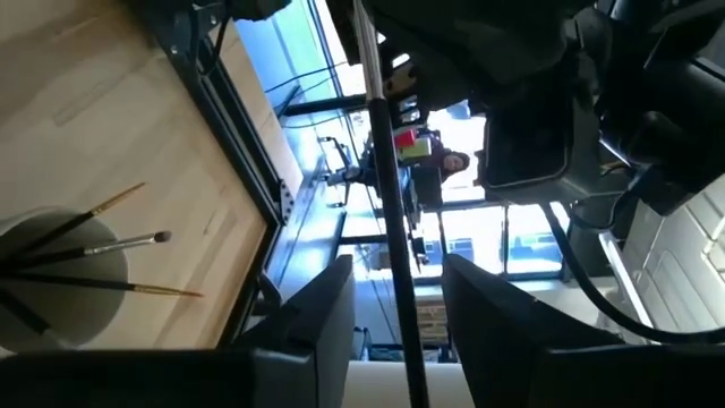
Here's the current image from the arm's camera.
Query: In a top-to-bottom list of what's in the photo, would the thin dark-handled paintbrush at pixel column 69, row 226 be placed after the small cup at pixel column 79, row 309?
(A) no
(B) yes
Result: (A)
Query: If the thin dark-handled paintbrush at pixel column 69, row 226 must leave the photo by the nearest side, which way does it travel, right or left?
(A) left
(B) right
Result: (A)
